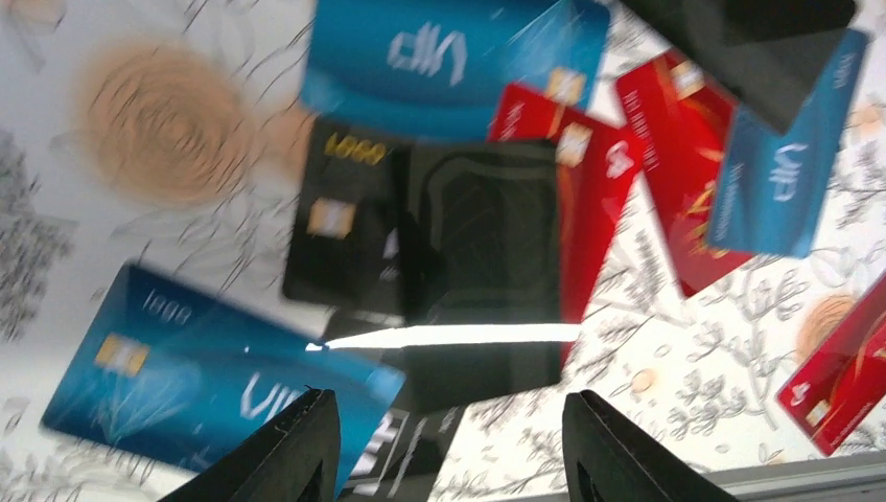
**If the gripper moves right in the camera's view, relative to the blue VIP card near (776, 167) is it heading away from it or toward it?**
toward it

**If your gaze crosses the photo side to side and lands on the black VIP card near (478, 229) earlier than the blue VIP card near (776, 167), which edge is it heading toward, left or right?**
right

